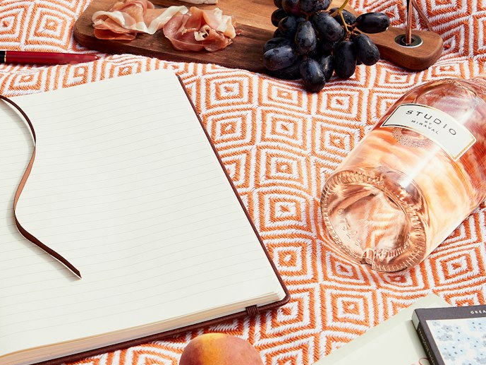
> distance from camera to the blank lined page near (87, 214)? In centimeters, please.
93.7cm
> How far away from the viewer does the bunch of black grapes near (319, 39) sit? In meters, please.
1.069m
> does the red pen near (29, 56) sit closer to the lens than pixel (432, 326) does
no
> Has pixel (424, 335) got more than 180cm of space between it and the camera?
no
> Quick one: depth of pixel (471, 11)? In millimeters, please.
1114mm
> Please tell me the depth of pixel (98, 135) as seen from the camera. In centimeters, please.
99.5cm
